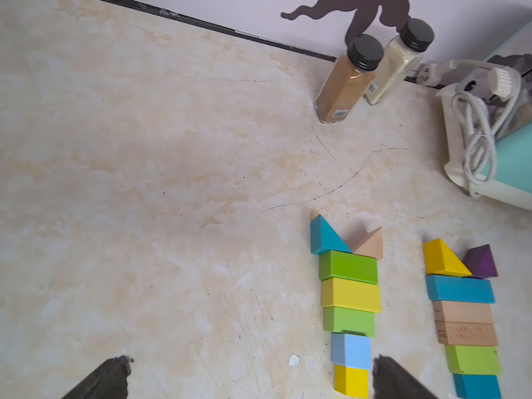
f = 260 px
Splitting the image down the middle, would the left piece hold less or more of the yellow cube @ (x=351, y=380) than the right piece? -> Less.
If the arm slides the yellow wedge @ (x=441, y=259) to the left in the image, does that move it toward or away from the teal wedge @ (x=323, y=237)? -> Toward.
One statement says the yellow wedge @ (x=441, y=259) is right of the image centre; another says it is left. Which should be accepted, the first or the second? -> The first.
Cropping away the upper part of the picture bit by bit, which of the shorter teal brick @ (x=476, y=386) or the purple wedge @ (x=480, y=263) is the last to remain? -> The shorter teal brick.
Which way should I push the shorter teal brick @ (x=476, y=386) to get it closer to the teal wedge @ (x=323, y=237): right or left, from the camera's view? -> Left.
